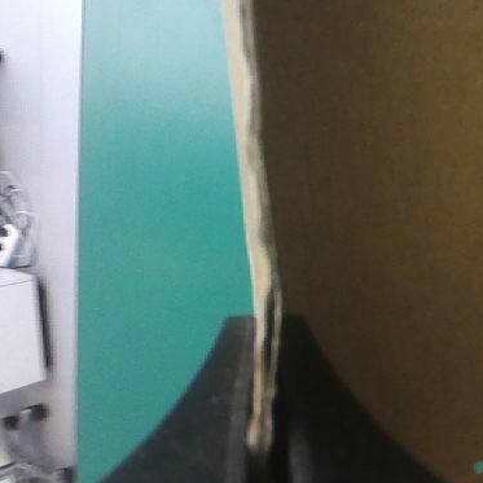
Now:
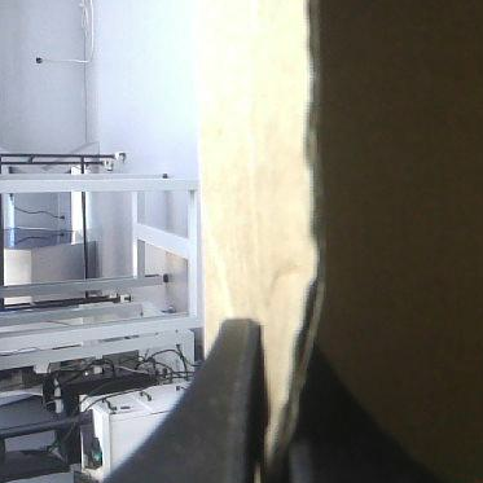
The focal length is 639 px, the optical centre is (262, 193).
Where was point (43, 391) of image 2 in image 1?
out of view
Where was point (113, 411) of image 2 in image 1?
out of view
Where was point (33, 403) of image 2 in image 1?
out of view
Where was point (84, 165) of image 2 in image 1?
out of view
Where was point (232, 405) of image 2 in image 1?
on the gripper
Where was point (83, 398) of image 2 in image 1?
out of view
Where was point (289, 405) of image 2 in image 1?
on the gripper
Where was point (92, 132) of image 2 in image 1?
out of view
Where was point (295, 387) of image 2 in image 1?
on the gripper
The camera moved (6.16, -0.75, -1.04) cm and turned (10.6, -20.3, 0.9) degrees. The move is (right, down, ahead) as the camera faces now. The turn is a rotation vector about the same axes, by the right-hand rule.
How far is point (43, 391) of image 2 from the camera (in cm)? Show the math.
Match in image 1: out of view, so can't triangulate
Estimated depth ≈ 319.1 cm
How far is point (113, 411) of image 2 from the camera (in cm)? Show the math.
Match in image 1: out of view, so can't triangulate
Estimated depth ≈ 292.3 cm
